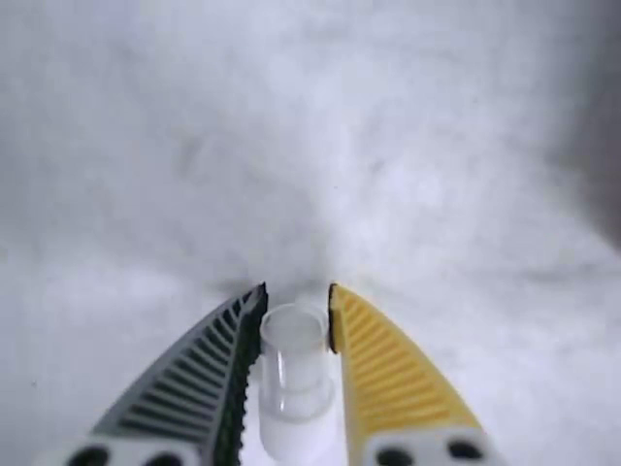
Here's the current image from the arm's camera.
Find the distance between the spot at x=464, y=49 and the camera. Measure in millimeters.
114
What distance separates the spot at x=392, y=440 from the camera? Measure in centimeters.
8.0
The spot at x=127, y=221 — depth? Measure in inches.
5.3
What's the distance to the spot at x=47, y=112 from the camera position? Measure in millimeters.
121
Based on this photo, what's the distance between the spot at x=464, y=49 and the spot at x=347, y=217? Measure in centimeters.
5.5
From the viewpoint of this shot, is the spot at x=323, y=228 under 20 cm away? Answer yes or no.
yes
